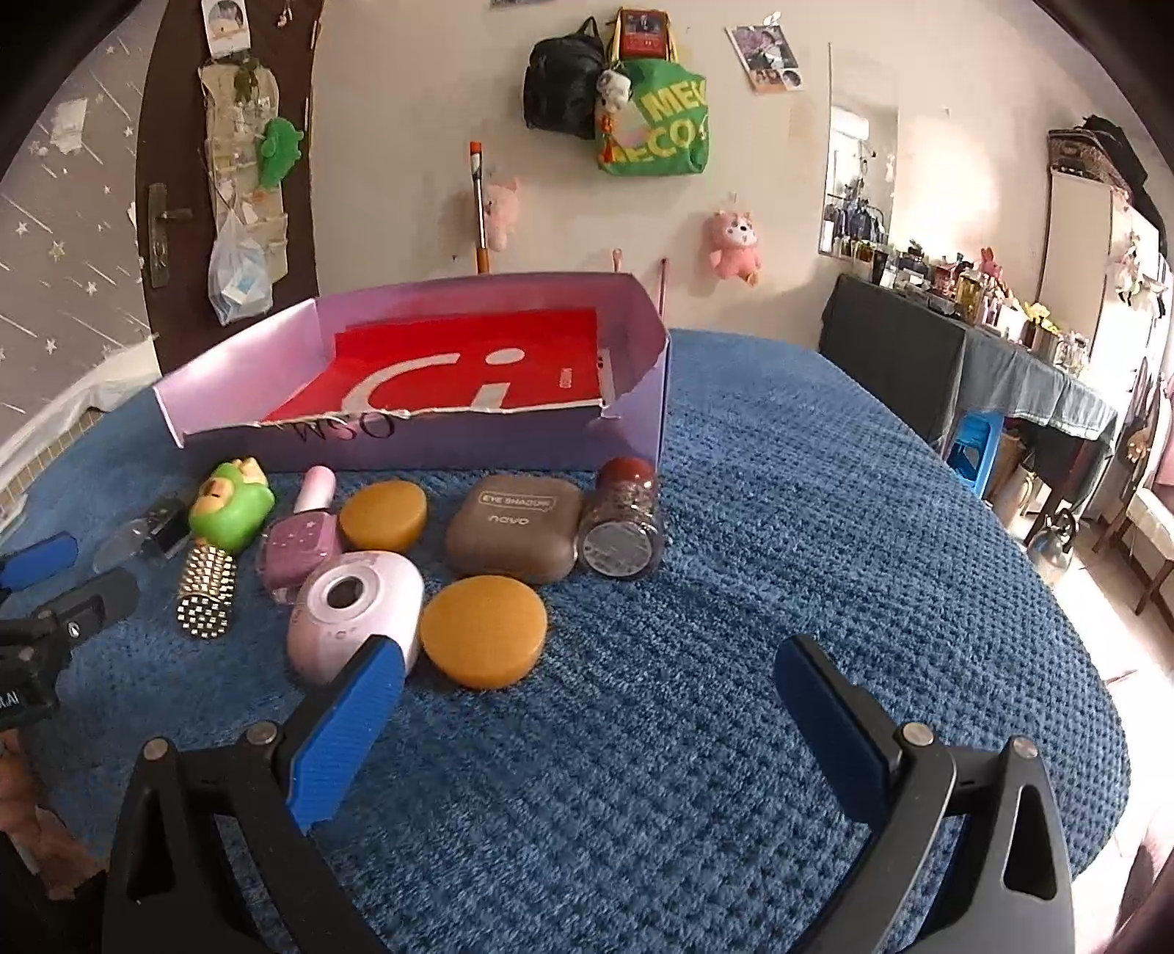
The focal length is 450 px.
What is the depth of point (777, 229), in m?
1.168
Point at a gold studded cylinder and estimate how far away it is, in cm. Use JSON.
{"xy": [205, 594], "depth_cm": 11.8}
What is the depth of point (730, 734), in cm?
11.2
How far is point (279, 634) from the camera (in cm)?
13.3
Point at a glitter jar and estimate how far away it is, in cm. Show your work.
Location: (621, 531)
Opposite edges: (582, 518), (660, 518)
Size in the image = 660 - 582 = 78 px
Physical size ~ 2.7 cm
Depth = focal length * physical size / size in the image = 450 * 2.7 / 78 = 15.6 cm
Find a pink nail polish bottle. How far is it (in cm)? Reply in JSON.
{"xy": [303, 538], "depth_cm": 14.8}
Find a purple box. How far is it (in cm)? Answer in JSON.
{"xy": [218, 402], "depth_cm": 24.2}
